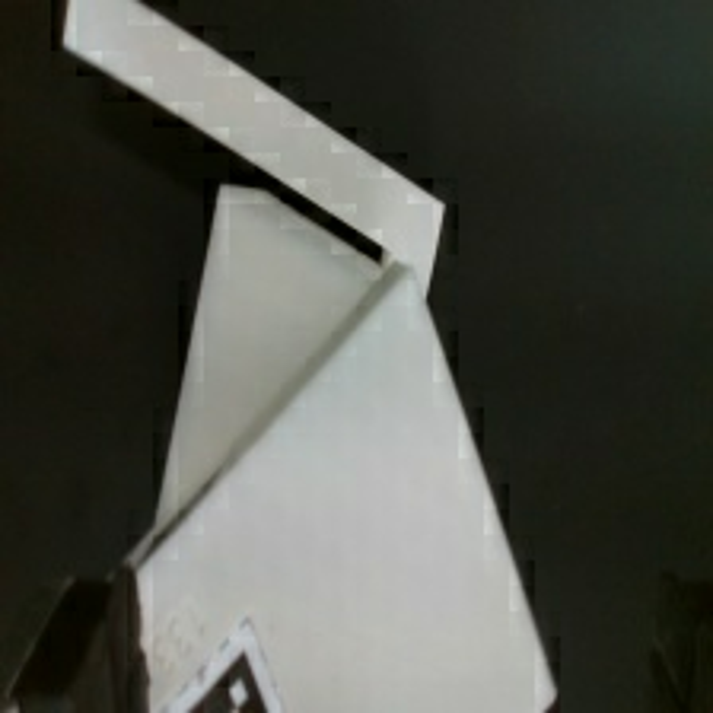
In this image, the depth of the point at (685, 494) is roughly 293 millimetres.
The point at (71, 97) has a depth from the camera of 240 millimetres.
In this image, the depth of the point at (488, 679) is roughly 104 millimetres.
